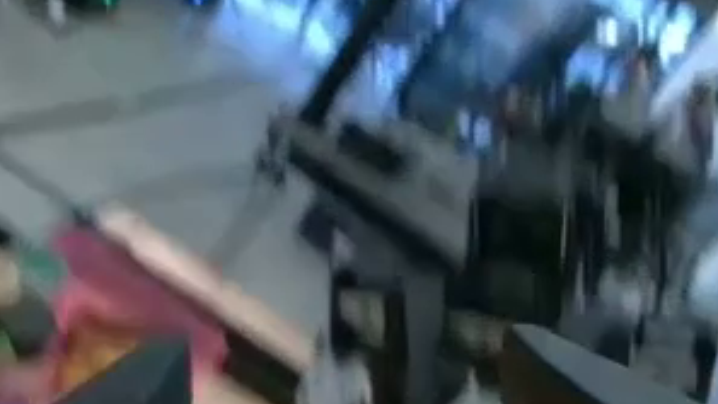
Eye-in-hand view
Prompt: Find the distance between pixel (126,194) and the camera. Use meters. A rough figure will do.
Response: roughly 3.0 m

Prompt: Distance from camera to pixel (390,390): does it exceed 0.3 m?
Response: yep

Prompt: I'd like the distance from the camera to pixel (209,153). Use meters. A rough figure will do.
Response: roughly 3.9 m

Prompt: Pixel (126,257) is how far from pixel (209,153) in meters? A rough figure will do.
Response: roughly 3.1 m

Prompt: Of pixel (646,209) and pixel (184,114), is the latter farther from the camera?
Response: yep

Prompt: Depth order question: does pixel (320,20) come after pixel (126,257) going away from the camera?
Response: yep

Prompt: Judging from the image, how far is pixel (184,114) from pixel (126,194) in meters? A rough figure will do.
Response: roughly 1.3 m

